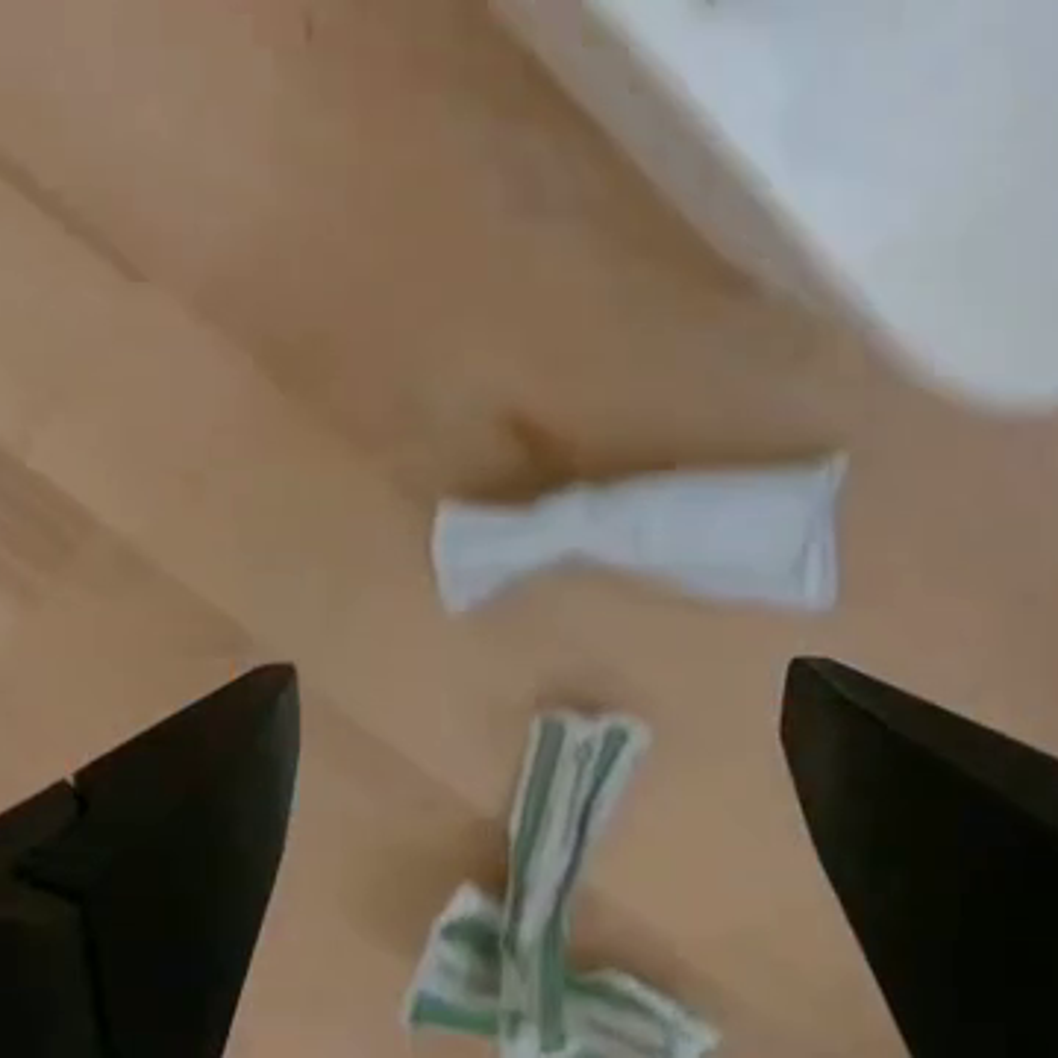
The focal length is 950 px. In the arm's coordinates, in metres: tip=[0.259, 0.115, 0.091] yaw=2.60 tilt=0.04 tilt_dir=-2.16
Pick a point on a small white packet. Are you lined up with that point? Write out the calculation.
Small white packet: pixel (642, 542)
Spot straight below the gripper: (498, 483)
Gap right in the picture ≈ 0.030 m
Gap up in the picture ≈ -0.012 m
Picture right, in the arm's axes = (cos(yaw), sin(yaw)) = (cos(2.60), sin(2.60)) = (-0.857, 0.516)
Picture up, in the arm's axes = (-sin(yaw), cos(yaw)) = (-0.516, -0.857)
Move = gap right × picture right + gap up × picture up = 0.030 × (-0.857, 0.516) + (-0.012) × (-0.516, -0.857) = (-0.020, 0.026) m
New position = tip + move = (0.259, 0.115) + (-0.020, 0.026) = (0.239, 0.141) m
Distance to move = √((-0.020)² + 0.026²) = 0.033 m
Lined up (within 0.02 m)? 0.033 ≥ 0.02, so no
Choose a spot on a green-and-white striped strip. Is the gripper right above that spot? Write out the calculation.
Green-and-white striped strip: pixel (551, 900)
Spot straight below the gripper: (498, 483)
Gap right in the picture ≈ 0.014 m
Gap up in the picture ≈ -0.097 m
Picture right, in the arm's axes = (cos(yaw), sin(yaw)) = (cos(2.60), sin(2.60)) = (-0.857, 0.516)
Picture up, in the arm's axes = (-sin(yaw), cos(yaw)) = (-0.516, -0.857)
Move = gap right × picture right + gap up × picture up = 0.014 × (-0.857, 0.516) + (-0.097) × (-0.516, -0.857) = (0.038, 0.090) m
New position = tip + move = (0.259, 0.115) + (0.038, 0.090) = (0.297, 0.205) m
Distance to move = √(0.038² + 0.090²) = 0.098 m
Lined up (within 0.02 m)? 0.098 ≥ 0.02, so no
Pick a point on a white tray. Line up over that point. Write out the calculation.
White tray: pixel (944, 177)
Spot straight below the gripper: (498, 483)
Gap right in the picture ≈ 0.083 m
Gap up in the picture ≈ 0.059 m
Picture right, in the arm's axes = (cos(yaw), sin(yaw)) = (cos(2.60), sin(2.60)) = (-0.857, 0.516)
Picture up, in the arm's axes = (-sin(yaw), cos(yaw)) = (-0.516, -0.857)
Move = gap right × picture right + gap up × picture up = 0.083 × (-0.857, 0.516) + 0.059 × (-0.516, -0.857) = (-0.102, -0.008) m
New position = tip + move = (0.259, 0.115) + (-0.102, -0.008) = (0.157, 0.107) m
Distance to move = √((-0.102)² + (-0.008)²) = 0.102 m
Lined up before the move (within 0.02 m)? 0.102 ≥ 0.02, so no
